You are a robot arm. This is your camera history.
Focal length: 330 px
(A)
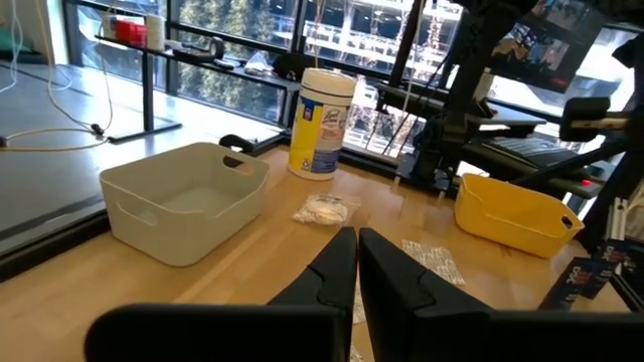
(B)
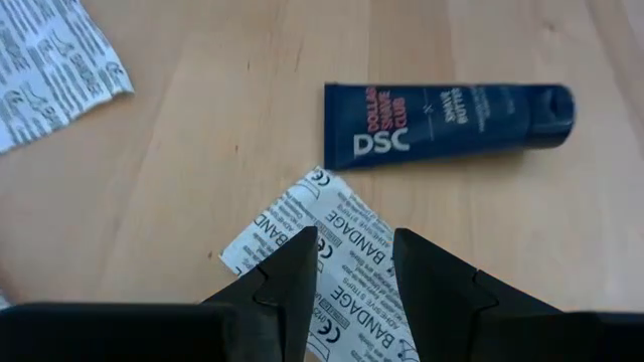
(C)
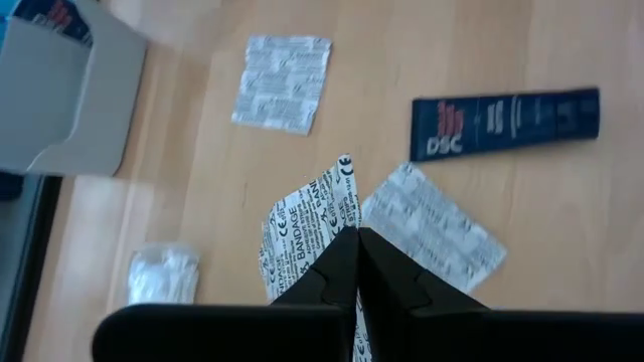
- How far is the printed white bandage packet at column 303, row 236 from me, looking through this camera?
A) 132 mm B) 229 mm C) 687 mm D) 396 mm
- A) 132 mm
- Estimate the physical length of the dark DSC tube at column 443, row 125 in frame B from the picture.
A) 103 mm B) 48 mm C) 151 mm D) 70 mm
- A) 103 mm
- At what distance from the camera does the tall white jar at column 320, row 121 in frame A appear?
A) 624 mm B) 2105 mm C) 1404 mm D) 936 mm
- A) 624 mm
